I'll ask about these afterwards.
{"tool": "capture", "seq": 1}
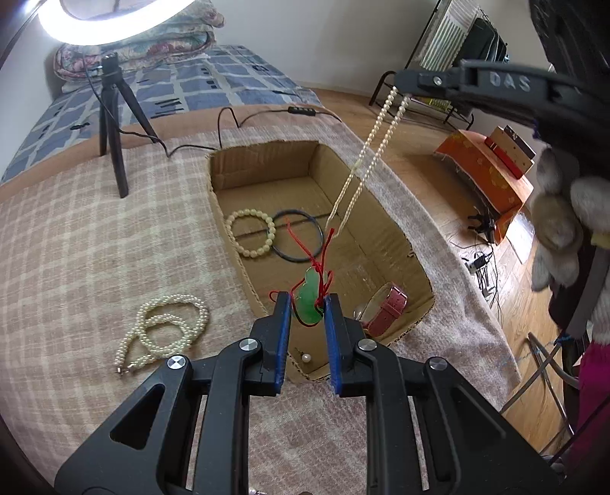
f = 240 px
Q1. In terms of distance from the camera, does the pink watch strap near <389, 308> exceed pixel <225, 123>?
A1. No

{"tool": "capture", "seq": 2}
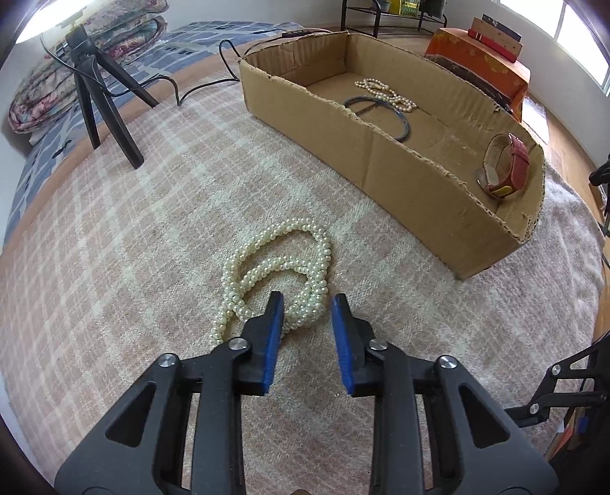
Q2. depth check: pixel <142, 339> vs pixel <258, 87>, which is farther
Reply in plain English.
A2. Pixel <258, 87> is the more distant one.

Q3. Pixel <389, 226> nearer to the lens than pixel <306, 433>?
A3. No

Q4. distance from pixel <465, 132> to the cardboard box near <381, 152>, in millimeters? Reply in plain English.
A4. approx 171 mm

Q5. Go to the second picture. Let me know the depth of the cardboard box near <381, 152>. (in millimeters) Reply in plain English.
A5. Estimated at 119 mm.

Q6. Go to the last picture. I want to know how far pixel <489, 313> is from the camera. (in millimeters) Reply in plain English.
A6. That's 126 mm.

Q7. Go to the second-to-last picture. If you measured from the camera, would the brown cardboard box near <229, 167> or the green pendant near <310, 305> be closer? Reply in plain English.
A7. Closer: the green pendant

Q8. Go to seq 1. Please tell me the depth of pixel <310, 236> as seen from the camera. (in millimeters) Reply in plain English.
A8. That's 289 mm.

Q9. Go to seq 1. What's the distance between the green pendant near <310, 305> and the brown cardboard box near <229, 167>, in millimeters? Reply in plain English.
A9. Just about 222 mm.

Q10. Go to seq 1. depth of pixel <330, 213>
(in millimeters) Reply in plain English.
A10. Depth: 317 mm.

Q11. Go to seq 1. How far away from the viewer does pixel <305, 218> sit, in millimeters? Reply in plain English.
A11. About 300 mm from the camera.

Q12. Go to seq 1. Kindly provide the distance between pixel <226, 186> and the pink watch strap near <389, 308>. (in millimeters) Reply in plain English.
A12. Around 242 mm, point to point.

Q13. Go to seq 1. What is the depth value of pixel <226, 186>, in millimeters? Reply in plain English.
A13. Pixel <226, 186> sits about 292 mm away.

